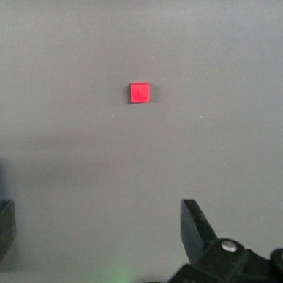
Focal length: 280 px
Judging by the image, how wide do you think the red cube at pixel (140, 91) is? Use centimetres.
4.0 centimetres.
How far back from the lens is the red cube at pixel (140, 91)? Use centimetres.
57.7 centimetres.
